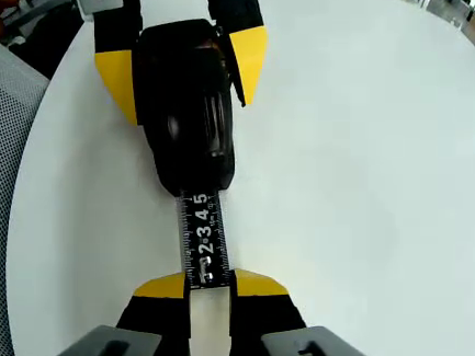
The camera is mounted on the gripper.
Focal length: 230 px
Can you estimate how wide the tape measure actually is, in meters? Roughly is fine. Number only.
0.02

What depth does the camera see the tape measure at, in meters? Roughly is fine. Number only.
0.11

